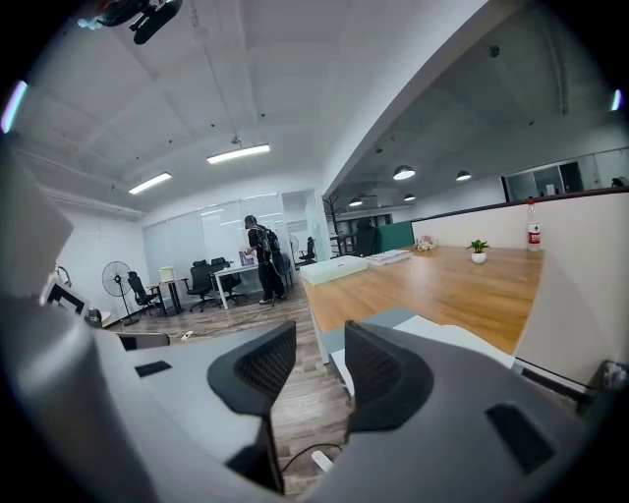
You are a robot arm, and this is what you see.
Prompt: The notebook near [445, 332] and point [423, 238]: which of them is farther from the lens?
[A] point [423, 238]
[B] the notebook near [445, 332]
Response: [A]

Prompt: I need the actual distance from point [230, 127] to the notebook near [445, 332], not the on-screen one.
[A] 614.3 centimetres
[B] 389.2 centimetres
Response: [B]

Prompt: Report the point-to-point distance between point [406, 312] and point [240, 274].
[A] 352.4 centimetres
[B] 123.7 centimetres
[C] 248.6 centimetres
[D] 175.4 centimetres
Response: [A]

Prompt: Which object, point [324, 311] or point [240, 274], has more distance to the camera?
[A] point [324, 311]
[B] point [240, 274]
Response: [B]

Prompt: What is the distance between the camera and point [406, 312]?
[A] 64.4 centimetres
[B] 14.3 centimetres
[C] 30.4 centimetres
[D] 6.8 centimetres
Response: [C]

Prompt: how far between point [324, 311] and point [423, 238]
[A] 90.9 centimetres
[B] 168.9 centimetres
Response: [A]

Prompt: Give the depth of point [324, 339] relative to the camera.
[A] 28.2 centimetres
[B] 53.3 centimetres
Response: [A]

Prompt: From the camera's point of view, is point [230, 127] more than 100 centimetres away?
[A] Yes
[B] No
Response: [A]

